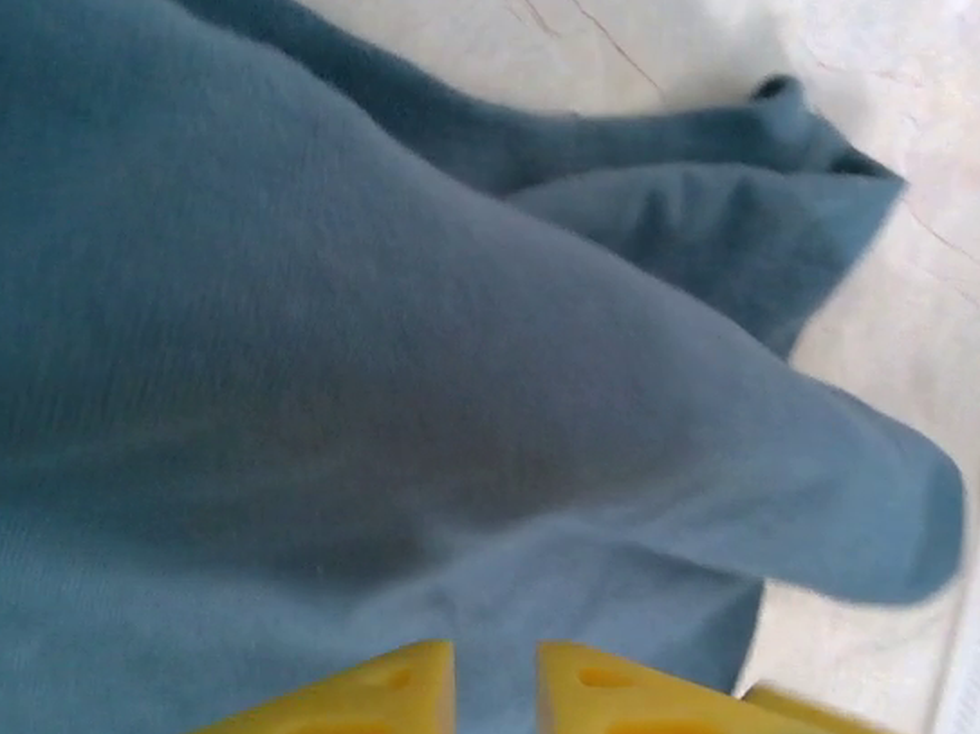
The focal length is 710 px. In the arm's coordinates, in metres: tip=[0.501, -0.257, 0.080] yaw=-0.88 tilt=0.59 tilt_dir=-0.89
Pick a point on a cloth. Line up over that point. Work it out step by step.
Cloth: pixel (325, 435)
Going straight down, the gripper lands at: (418, 589)
Error right in the image ≈ -0.013 m
Error up in the image ≈ 0.034 m
Image right, in the arm's axes = (cos(yaw), sin(yaw)) = (cos(-0.88), sin(-0.88)) = (0.637, -0.771)
Image up, in the arm's axes = (-sin(yaw), cos(yaw)) = (0.771, 0.637)
Move = error right × image right + error up × image up = -0.013 × (0.637, -0.771) + 0.034 × (0.771, 0.637) = (0.018, 0.032) m
Target = tip + move = (0.501, -0.257) + (0.018, 0.032) = (0.519, -0.225) m
Length of the move = √(0.018² + 0.032²) = 0.037 m
Lined up before the move (within 0.02 m)? 0.037 ≥ 0.02, so no
